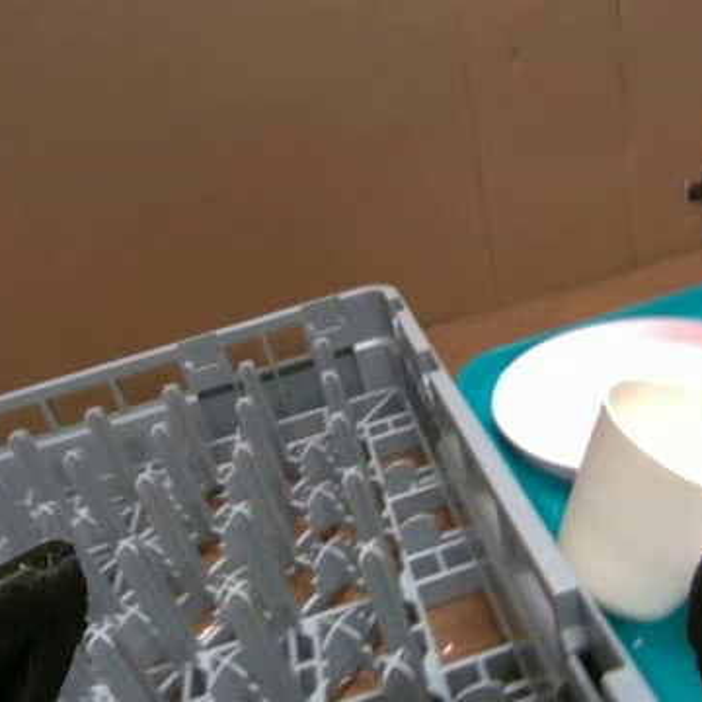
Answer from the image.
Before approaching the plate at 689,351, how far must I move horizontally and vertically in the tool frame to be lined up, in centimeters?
Right: 21.1 centimeters, down: 12.3 centimeters

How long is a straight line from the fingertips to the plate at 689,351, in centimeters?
41.1 centimeters

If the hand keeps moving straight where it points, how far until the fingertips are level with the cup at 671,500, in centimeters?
11.9 centimeters

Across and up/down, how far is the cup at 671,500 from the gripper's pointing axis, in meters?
Right: 0.107 meters, down: 0.082 meters

